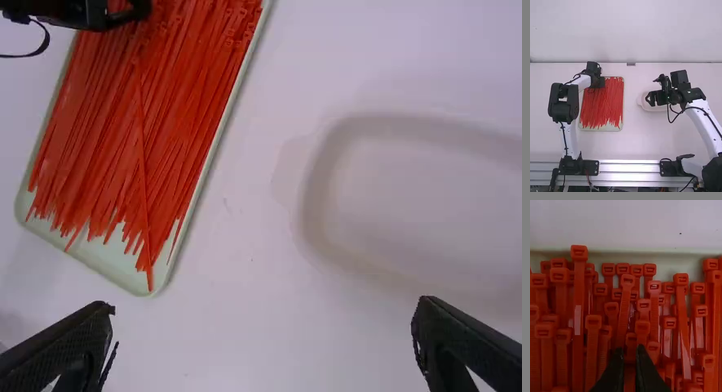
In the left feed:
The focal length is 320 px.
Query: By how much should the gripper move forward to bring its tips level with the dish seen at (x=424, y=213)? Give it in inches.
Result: 6.5 inches
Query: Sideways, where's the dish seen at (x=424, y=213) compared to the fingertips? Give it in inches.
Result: Right: 5.3 inches
